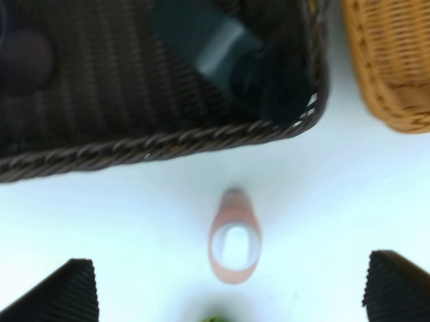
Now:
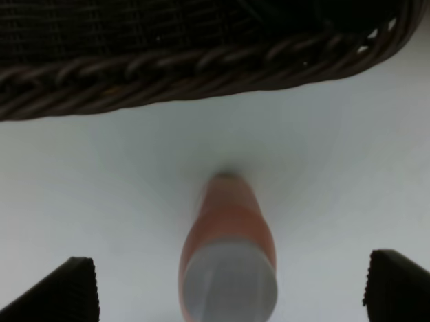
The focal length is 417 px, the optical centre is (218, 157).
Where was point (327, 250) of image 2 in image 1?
[309, 254]
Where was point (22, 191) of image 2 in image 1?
[111, 212]
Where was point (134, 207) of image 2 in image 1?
[182, 223]
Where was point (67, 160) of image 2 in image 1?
[139, 192]
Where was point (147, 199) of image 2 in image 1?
[190, 218]
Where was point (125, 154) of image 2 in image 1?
[176, 188]
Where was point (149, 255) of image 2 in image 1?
[191, 254]
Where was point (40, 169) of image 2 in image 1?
[123, 198]
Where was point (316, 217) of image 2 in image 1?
[301, 231]
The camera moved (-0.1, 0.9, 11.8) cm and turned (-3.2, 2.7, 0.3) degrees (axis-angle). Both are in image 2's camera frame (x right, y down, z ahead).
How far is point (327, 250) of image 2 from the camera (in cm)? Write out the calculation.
Same point in image 1: (309, 254)
Lens distortion: small
Without the rotation = (309, 254) rotated by (3.2, -2.7, -0.3) degrees = (288, 229)
Shift in x = 288 - 327 = -39 px
Pixels from centre = 288 - 218 = 70 px
Depth = (focal length * move right - pixels from centre * move ahead) / shift = (417 * (-0.1) - 70 * 11.8) / (-39) = (-41.7 - 826) / (-39) = -867.7 / (-39) = 22.2 cm
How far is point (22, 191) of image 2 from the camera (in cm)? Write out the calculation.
Same point in image 1: (111, 212)
Lens distortion: small
Without the rotation = (111, 212) rotated by (3.2, -2.7, -0.3) degrees = (91, 190)
Shift in x = 91 - 22 = 69 px
Pixels from centre = 91 - 218 = -127 px
Depth = (focal length * move right - pixels from centre * move ahead) / shift = (417 * (-0.1) - (-127) * 11.8) / 69 = (-41.7 - (-1498.6)) / 69 = 1456.9 / 69 = 21.1 cm
